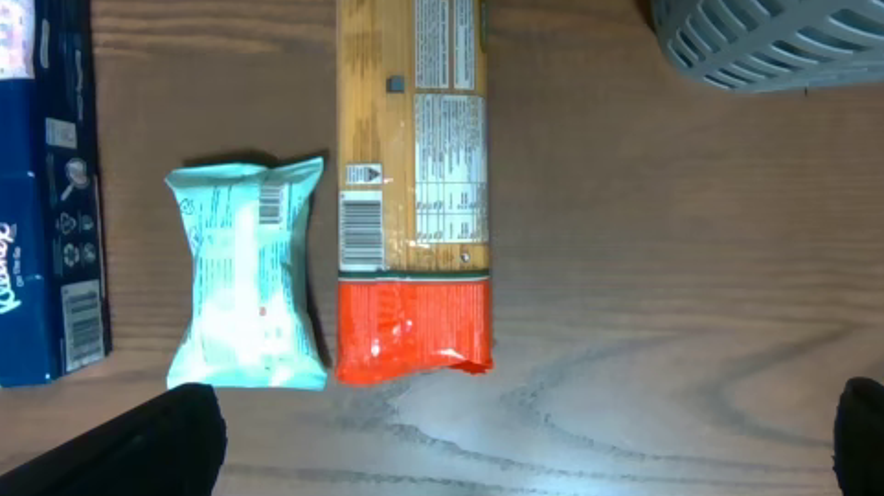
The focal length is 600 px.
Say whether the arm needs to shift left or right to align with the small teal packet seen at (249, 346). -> Going by the photo, left.
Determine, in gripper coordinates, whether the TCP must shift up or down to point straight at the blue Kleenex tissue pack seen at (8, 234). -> Go down.
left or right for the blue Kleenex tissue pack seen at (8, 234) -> Left, as far as I can tell.
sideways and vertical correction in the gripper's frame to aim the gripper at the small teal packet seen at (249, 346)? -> It's 13.6 centimeters to the left and 13.5 centimeters down in the gripper's frame.
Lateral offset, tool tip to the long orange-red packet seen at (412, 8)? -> 4.9 centimeters to the left, more or less.
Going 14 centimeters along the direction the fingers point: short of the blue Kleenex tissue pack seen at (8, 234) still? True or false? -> True
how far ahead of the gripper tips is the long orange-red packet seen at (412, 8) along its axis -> About 26.1 centimeters, forward only.
